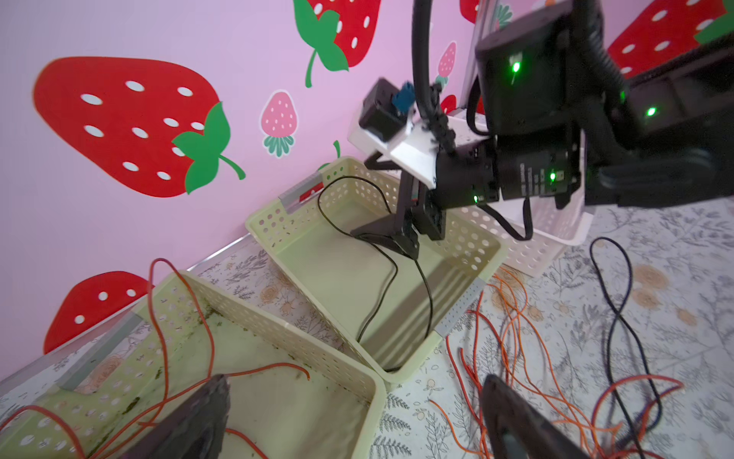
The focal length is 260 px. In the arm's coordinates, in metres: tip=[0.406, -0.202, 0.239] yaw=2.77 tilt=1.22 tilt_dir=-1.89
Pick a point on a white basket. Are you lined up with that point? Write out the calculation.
White basket: pixel (551, 244)
Going straight down, the gripper lands at: (383, 456)
Offset right in the image ≈ 0.222 m
Offset up in the image ≈ 0.179 m
Image right, in the arm's axes = (cos(yaw), sin(yaw)) = (cos(2.77), sin(2.77)) = (-0.932, 0.363)
Image up, in the arm's axes = (-sin(yaw), cos(yaw)) = (-0.363, -0.932)
Move = offset right × image right + offset up × image up = 0.222 × (-0.932, 0.363) + 0.179 × (-0.363, -0.932) = (-0.272, -0.086) m
Target = tip + move = (0.406, -0.202) + (-0.272, -0.086) = (0.134, -0.288) m
Length of the move = √((-0.272)² + (-0.086)²) = 0.285 m
Lined up (within 0.02 m)? 0.285 ≥ 0.02, so no
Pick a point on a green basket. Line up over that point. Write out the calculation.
Green basket: pixel (337, 270)
Going straight down, the gripper lands at: (383, 456)
Offset right in the image ≈ -0.053 m
Offset up in the image ≈ 0.213 m
Image right, in the arm's axes = (cos(yaw), sin(yaw)) = (cos(2.77), sin(2.77)) = (-0.932, 0.363)
Image up, in the arm's axes = (-sin(yaw), cos(yaw)) = (-0.363, -0.932)
Move = offset right × image right + offset up × image up = -0.053 × (-0.932, 0.363) + 0.213 × (-0.363, -0.932) = (-0.028, -0.218) m
Target = tip + move = (0.406, -0.202) + (-0.028, -0.218) = (0.378, -0.420) m
Length of the move = √((-0.028)² + (-0.218)²) = 0.220 m
Lined up before the move (within 0.02 m)? 0.220 ≥ 0.02, so no
